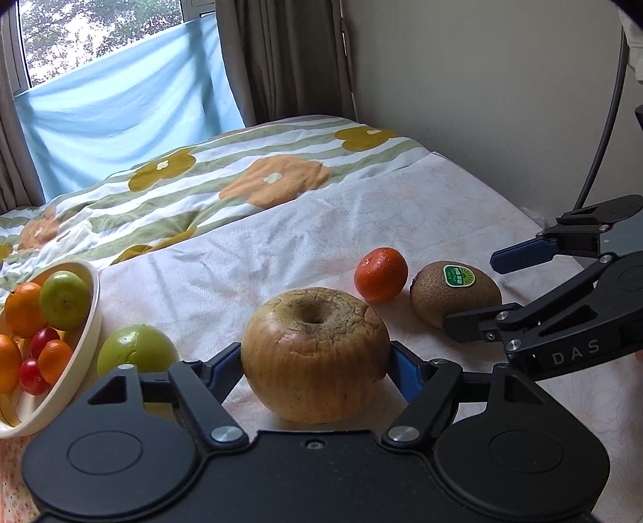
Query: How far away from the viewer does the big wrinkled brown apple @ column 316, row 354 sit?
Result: 0.114 metres
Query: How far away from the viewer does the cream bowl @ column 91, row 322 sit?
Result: 0.174 metres
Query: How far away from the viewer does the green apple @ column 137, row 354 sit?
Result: 0.142 metres
